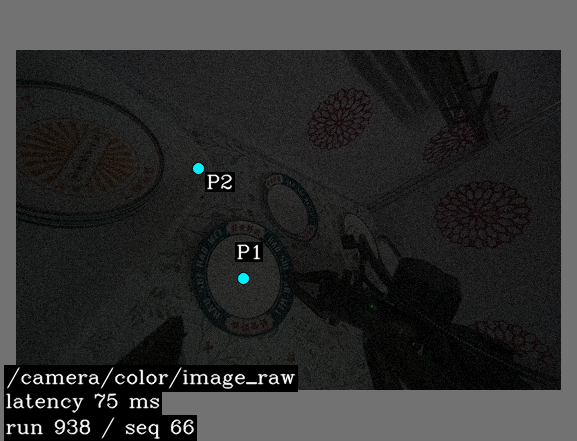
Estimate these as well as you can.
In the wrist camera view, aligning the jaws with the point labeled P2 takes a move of 11 centimeters to the left and 2 centimeters up.
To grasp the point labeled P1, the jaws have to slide left.
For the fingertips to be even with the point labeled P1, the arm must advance 19 centimeters.
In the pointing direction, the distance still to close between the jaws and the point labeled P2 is 24 centimeters.
